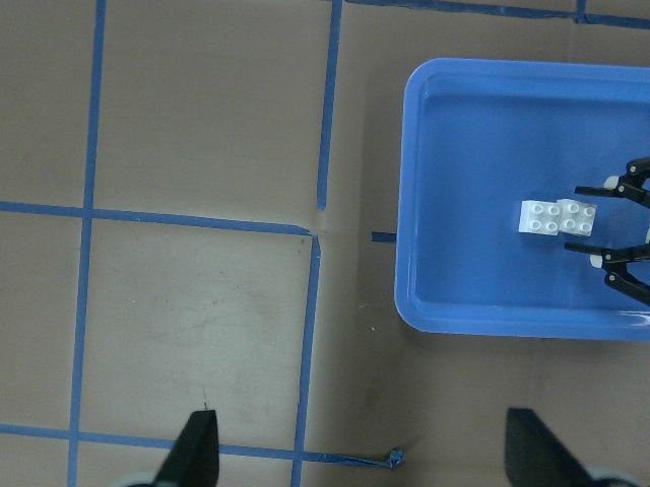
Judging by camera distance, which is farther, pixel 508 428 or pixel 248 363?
pixel 248 363

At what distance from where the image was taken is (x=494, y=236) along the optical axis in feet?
1.587

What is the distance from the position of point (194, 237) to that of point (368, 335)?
0.209 m

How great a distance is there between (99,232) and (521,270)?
0.442 metres

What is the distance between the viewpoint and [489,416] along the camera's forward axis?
1.624 feet

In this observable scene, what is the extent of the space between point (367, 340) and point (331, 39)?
1.029 feet

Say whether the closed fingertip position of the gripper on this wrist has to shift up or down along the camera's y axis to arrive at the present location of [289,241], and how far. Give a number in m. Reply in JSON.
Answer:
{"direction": "up", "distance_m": 0.059}

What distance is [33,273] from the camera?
1.627ft

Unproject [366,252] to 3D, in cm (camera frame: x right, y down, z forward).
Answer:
(3.8, 1.0, 49.0)

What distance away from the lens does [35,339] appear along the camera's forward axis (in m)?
0.500

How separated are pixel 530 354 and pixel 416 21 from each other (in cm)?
36.3

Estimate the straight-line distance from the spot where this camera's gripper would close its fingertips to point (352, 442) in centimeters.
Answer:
37.2

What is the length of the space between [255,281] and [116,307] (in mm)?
150

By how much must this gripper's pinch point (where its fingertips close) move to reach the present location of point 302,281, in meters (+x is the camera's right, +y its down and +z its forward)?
(-0.040, -0.018, 0.331)

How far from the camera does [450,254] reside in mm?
485

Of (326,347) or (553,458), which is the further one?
(326,347)

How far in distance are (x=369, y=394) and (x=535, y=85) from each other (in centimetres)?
35.5

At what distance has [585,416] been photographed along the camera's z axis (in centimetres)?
49.4

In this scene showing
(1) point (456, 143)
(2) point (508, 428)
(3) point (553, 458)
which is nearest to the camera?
(3) point (553, 458)

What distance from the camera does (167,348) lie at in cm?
49.7

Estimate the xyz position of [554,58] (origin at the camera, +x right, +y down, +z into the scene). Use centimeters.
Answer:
(22.9, -18.8, 47.8)

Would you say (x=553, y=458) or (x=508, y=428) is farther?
(x=508, y=428)

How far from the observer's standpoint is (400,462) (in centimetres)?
49.9

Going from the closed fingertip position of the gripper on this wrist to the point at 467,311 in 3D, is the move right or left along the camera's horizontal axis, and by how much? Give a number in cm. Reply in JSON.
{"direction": "right", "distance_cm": 12.9}

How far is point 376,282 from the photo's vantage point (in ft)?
1.611

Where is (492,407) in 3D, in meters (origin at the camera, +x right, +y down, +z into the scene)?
(0.171, 0.174, 0.494)

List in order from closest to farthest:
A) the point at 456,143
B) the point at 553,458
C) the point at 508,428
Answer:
the point at 553,458 < the point at 508,428 < the point at 456,143
